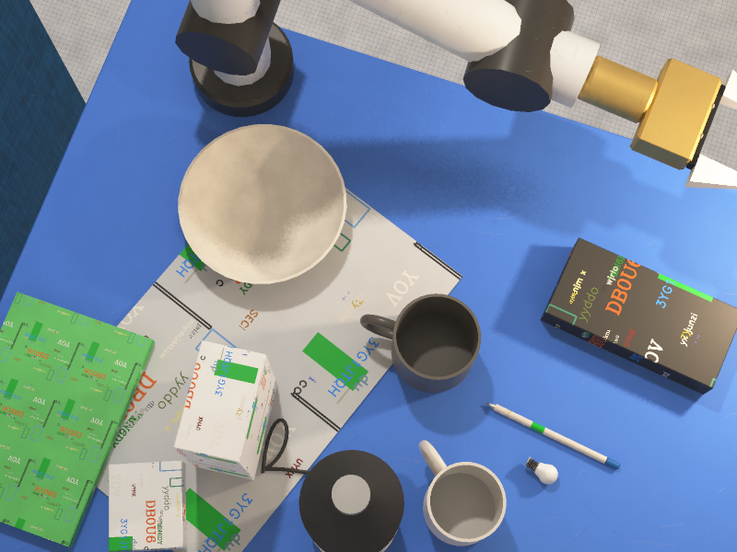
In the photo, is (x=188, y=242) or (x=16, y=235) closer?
(x=188, y=242)

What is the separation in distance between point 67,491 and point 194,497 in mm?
127

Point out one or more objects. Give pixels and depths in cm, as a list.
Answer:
- bottle [351, 502]: 95.5 cm

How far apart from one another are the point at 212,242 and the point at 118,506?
0.290 metres

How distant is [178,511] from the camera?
1.228 m

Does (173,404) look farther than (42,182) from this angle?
No

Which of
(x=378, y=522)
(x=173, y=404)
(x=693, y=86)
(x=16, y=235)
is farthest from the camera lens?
(x=16, y=235)

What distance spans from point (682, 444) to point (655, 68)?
127.9 centimetres

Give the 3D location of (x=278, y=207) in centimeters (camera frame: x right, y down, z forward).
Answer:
(-9.7, -7.4, 133.6)

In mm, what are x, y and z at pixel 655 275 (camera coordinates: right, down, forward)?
(299, 0, 1287)

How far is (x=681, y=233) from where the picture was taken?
1.339 m

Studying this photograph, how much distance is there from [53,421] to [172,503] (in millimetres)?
153

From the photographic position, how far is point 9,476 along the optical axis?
124.9cm

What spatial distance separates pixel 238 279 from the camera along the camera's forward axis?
127.6 cm

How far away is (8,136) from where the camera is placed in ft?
5.533

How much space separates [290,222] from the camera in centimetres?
133.2

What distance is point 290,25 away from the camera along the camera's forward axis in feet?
7.927

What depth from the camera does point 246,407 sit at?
3.686 ft
